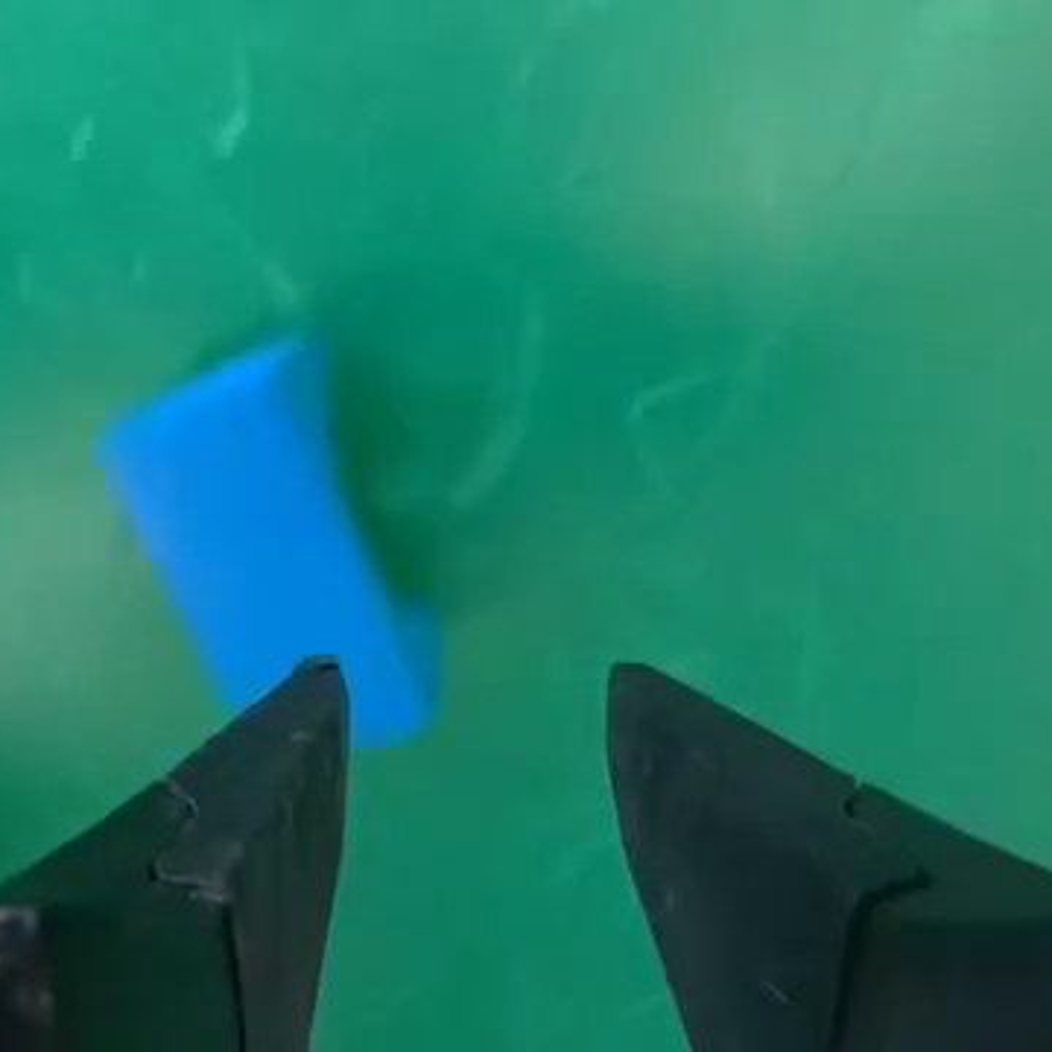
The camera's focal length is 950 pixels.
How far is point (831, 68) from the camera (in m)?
0.13
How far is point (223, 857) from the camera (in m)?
0.06
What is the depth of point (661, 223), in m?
0.14
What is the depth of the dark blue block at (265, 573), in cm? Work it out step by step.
Actual span ≈ 2.9 cm
Endpoints: (180, 616), (361, 525)
Span in the image = √((361 − 180)² + (616 − 525)²) = 203 px
Depth = focal length × actual span / span in the image = 950 × 2.9 / 203 = 13.6 cm
